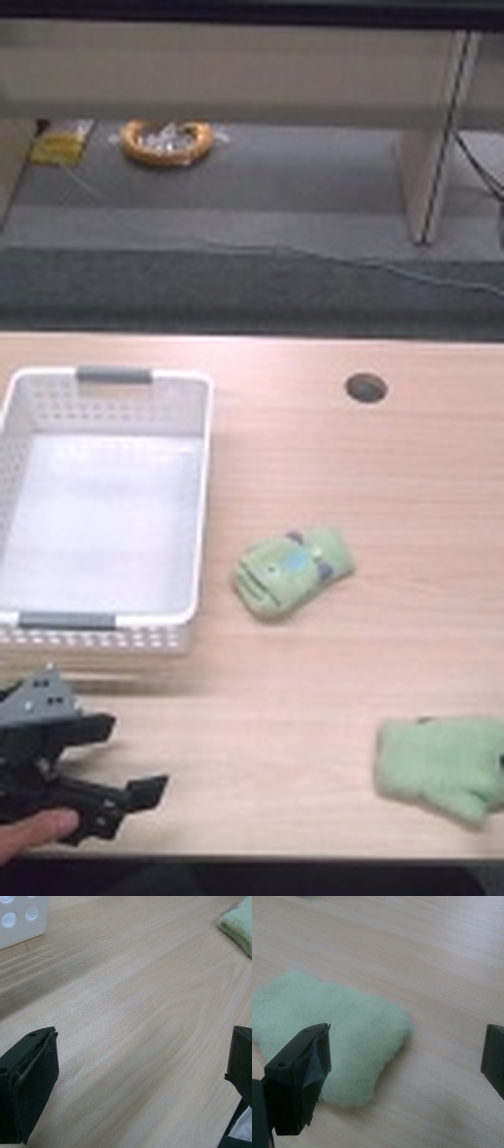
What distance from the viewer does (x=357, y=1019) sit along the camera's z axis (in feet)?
0.519

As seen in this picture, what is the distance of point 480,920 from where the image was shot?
222mm

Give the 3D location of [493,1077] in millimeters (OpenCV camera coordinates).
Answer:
(46, 22, 89)

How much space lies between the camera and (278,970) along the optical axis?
0.201 m

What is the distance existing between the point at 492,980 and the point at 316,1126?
0.162 m

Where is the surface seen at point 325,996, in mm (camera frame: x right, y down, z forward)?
(-40, -20, 176)

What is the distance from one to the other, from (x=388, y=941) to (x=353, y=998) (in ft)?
0.252

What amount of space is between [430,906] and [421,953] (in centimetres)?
7.5

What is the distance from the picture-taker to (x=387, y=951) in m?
0.205

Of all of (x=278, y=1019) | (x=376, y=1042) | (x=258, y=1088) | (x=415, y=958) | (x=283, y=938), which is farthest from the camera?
(x=283, y=938)

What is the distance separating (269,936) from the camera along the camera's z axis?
230mm

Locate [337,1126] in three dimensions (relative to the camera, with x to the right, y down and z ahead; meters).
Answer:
(-0.022, 0.058, 0.127)

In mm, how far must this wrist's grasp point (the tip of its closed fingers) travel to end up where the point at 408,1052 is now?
39

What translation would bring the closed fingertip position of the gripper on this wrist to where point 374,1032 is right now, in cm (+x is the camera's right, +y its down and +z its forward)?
(-1.5, 0.0, 3.9)

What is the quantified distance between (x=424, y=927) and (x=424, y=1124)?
0.178 meters

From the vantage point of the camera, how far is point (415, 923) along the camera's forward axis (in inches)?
8.89

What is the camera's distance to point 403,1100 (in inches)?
5.17

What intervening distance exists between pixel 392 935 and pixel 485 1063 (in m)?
0.161

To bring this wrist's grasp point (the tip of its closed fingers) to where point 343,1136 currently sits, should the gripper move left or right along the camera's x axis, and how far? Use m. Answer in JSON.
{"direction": "left", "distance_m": 0.031}

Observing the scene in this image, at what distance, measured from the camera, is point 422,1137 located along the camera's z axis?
0.393 feet

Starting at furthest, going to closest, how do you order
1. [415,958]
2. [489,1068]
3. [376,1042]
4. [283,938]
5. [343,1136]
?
[283,938] → [415,958] → [376,1042] → [343,1136] → [489,1068]

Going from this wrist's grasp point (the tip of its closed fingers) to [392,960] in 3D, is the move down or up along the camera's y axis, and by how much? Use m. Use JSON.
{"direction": "up", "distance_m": 0.060}

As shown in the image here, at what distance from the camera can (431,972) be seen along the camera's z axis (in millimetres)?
187

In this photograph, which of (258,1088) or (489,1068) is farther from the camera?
(489,1068)

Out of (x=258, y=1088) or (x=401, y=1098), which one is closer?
(x=258, y=1088)

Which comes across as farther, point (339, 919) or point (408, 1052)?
point (339, 919)

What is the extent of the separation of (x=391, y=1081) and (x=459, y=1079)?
1.61 inches
